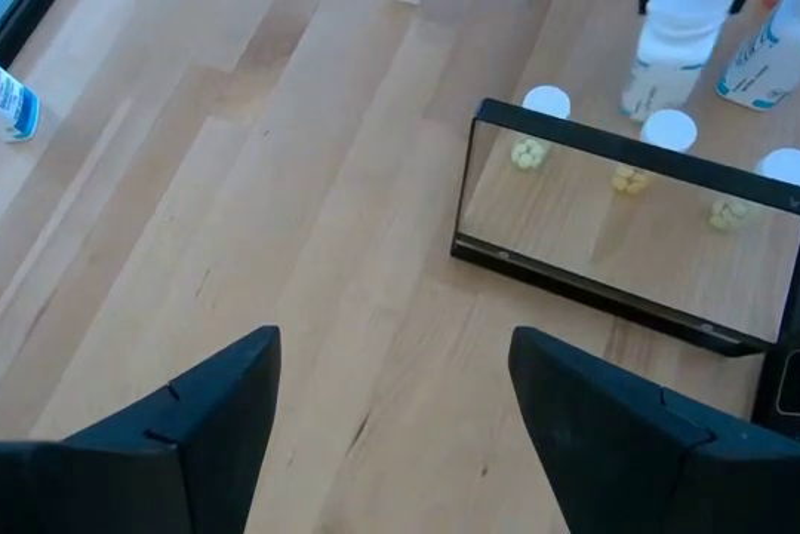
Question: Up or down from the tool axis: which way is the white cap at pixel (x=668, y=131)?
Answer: Up

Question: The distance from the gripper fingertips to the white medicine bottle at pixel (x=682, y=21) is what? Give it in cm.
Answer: About 30.4 centimetres

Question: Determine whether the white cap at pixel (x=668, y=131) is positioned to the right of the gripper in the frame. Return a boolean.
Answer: True

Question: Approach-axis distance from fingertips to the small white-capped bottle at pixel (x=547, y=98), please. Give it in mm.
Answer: About 214 millimetres

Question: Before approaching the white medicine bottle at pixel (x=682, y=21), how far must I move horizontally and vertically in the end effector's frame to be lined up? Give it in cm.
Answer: 18.7 centimetres to the right, then 9.8 centimetres up

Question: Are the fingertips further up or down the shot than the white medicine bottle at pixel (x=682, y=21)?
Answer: Down

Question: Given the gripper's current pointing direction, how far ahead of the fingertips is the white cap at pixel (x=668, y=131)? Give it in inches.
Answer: About 7.6 inches

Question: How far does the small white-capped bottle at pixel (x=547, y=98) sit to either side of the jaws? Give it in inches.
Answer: 4.3 inches to the right

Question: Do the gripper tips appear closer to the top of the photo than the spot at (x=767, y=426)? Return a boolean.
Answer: True

